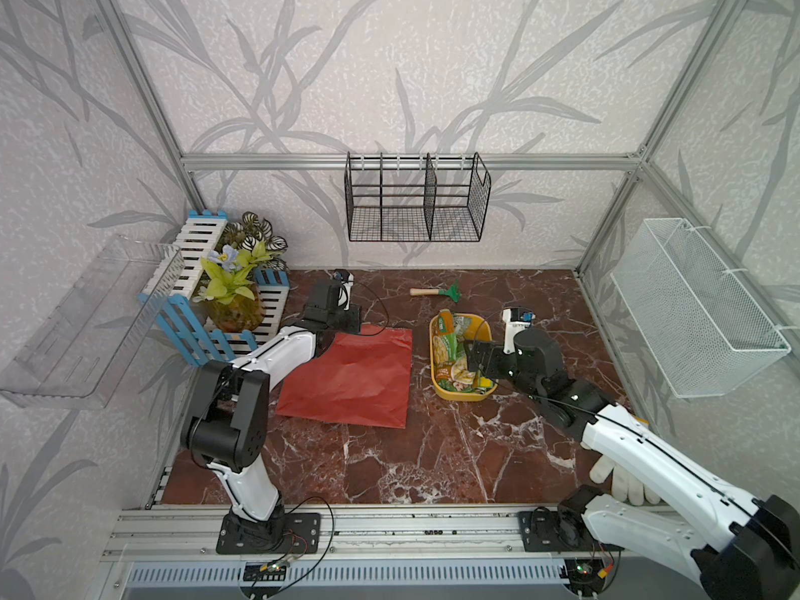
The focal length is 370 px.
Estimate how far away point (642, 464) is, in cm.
47.7
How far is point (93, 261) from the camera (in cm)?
70.4
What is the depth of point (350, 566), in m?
0.72
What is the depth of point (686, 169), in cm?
85.2
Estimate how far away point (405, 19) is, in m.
0.76
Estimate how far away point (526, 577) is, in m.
0.71
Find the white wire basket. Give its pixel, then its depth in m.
(714, 341), 0.630 m
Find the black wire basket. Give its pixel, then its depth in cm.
(389, 197), 106.1 cm
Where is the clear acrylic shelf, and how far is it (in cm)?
(74, 360), 65.2 cm
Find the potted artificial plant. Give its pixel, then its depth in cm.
(234, 291), 85.0 cm
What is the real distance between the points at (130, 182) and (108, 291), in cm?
24.8
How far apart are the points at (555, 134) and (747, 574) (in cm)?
90.1
